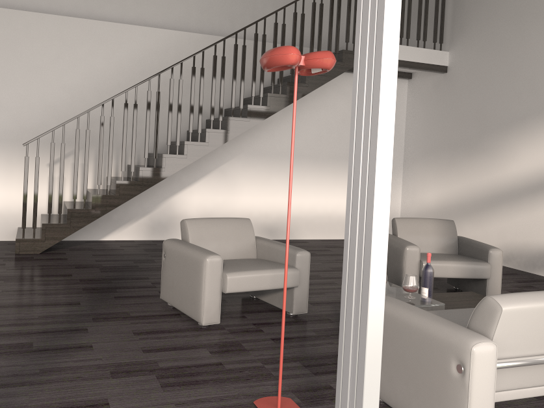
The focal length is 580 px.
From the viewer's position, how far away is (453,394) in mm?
2550

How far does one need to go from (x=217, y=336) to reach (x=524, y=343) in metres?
2.09

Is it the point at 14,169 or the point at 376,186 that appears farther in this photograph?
the point at 14,169

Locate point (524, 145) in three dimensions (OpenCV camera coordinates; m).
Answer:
(3.20, -0.74, 7.34)

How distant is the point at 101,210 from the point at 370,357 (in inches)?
227

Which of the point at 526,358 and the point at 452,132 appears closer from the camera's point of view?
the point at 526,358

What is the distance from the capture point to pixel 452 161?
8602 millimetres

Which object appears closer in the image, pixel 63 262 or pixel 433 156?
pixel 63 262

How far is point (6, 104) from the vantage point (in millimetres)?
7302

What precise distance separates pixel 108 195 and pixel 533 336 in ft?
17.6

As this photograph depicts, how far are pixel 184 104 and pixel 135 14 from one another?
184cm

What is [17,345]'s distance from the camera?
364 centimetres

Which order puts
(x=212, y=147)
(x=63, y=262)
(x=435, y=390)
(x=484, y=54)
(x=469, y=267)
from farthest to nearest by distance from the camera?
(x=484, y=54) → (x=212, y=147) → (x=63, y=262) → (x=469, y=267) → (x=435, y=390)

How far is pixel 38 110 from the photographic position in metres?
7.45

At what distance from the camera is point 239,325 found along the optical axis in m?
4.36

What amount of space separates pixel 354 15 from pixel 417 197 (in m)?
3.12

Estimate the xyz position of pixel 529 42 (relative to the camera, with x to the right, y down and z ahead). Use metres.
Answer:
(3.26, -2.05, 7.26)

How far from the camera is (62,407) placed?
2.84 meters

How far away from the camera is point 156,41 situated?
796 centimetres

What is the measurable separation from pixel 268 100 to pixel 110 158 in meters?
2.20

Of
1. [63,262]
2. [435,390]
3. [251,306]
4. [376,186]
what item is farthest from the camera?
[63,262]

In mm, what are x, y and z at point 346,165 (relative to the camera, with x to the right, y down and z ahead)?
(1205, -627, 9307)

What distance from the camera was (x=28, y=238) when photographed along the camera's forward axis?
262 inches
